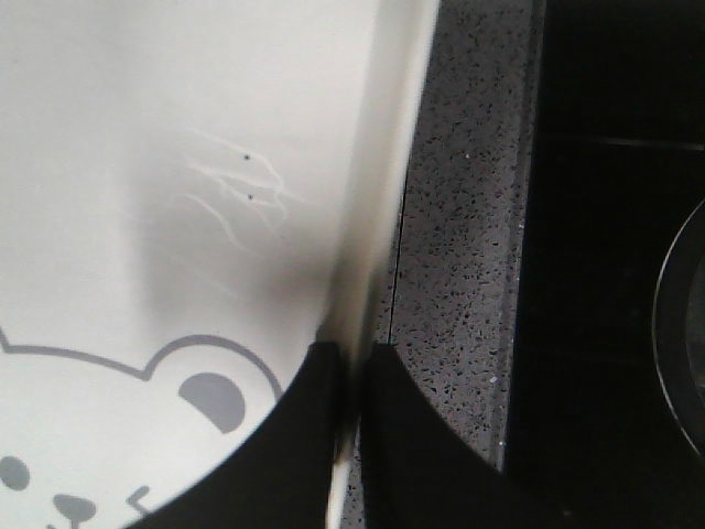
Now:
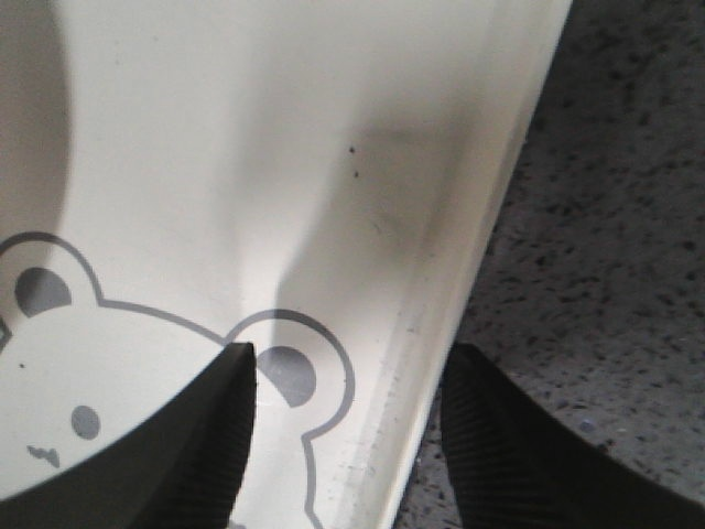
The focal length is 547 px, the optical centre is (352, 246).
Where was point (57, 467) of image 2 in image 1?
[36, 416]
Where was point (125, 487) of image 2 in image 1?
on the gripper
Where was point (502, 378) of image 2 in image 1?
on the gripper
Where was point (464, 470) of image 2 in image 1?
on the gripper
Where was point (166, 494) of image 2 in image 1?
on the gripper
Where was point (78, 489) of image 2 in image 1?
on the gripper
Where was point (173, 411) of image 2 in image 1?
on the gripper
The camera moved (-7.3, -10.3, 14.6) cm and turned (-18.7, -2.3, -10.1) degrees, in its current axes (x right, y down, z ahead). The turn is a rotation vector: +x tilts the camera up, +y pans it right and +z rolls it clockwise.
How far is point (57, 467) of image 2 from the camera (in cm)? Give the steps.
In image 1: (36, 416)
Lens distortion: small
With the camera's turn undone = (36, 416) rotated by (18.7, 2.3, 10.1) degrees = (65, 179)
Shift in y = 179 − 467 = -288 px
Pixels from centre = 179 − 246 = -67 px
Depth = (focal length × move down − pixels from centre × move ahead) / shift = (547 × (-10.3) − (-67) × 14.6) / (-288) = (-5634.1 − (-978.2)) / (-288) = -4655.9 / (-288) = 16.2 cm
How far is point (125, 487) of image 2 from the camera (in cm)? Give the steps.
In image 1: it moves with the camera, so can't triangulate
Depth ≈ 6.6 cm
